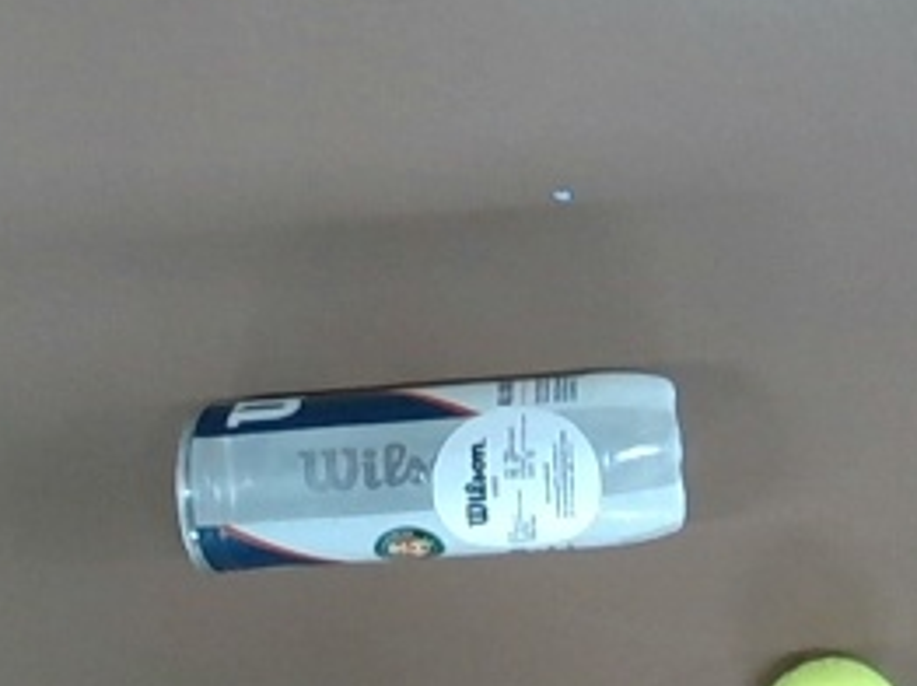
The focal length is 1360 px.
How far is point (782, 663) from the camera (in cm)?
64.5
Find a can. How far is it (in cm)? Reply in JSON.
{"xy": [516, 463], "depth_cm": 56.3}
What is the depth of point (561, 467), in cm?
56.4
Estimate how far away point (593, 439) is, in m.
0.566
